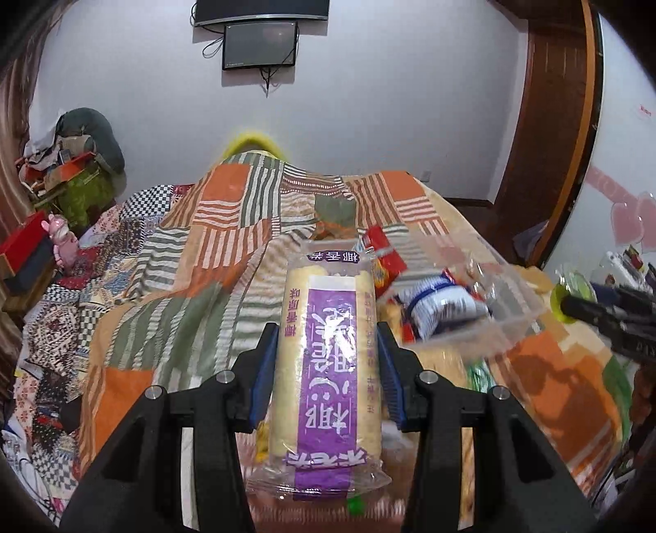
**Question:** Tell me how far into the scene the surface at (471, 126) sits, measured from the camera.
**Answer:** 151.9cm.

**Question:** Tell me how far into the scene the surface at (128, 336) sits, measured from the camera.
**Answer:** 24.1cm.

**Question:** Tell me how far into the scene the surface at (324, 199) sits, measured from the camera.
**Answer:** 58.9cm.

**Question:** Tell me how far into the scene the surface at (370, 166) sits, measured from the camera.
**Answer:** 161.1cm.

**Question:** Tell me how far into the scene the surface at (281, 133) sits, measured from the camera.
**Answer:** 132.7cm.

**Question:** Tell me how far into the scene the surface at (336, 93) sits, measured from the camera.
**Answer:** 123.3cm.

